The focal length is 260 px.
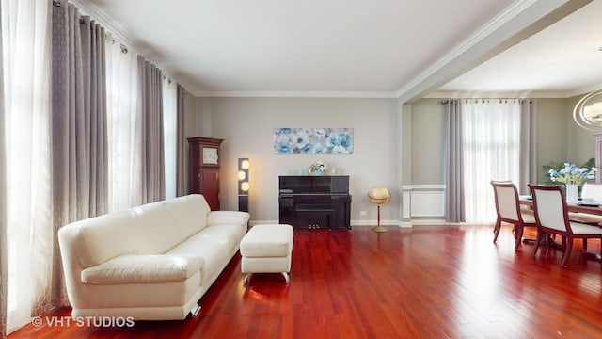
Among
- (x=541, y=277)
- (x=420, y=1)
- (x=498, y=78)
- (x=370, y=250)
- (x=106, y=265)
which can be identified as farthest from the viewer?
(x=498, y=78)

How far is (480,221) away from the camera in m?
5.42

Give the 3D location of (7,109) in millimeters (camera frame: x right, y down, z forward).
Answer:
(-2075, -422, 1809)

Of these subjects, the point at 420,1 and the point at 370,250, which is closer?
the point at 420,1

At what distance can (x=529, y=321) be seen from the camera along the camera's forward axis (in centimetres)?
208

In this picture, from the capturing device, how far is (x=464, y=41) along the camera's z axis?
10.4ft

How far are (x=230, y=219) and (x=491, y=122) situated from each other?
560cm

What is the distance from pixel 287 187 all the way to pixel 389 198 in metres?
2.22

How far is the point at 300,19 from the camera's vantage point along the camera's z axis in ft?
8.83

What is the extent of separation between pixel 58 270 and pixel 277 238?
6.29ft

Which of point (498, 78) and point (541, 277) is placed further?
point (498, 78)

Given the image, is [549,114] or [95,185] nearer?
[95,185]

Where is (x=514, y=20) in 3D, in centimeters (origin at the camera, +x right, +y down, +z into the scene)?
(207, -144, 248)

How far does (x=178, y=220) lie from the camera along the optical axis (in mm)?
3035

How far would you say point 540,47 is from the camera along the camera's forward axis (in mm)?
3365

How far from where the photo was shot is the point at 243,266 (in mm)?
2713

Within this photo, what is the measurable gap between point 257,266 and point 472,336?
6.30 ft

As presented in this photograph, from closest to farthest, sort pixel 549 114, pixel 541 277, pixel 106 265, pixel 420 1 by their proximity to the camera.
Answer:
pixel 106 265, pixel 420 1, pixel 541 277, pixel 549 114

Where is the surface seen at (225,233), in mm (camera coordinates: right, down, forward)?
(-955, 800, 3230)

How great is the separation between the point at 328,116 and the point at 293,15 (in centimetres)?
295

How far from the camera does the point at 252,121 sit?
5414mm

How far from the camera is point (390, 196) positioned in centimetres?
552

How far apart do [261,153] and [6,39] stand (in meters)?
3.88
